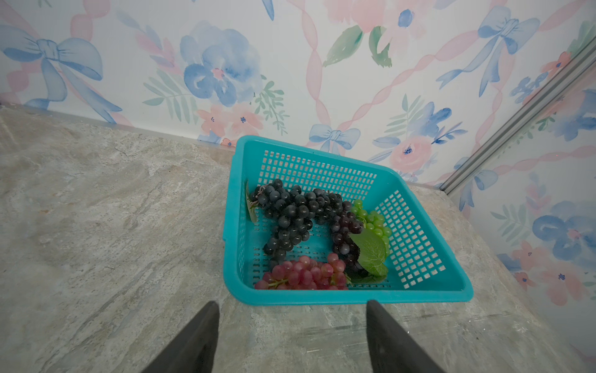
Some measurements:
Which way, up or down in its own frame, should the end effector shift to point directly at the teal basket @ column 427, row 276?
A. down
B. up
A
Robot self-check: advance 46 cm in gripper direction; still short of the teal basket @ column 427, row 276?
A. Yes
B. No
B
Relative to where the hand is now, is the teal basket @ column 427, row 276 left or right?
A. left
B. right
B
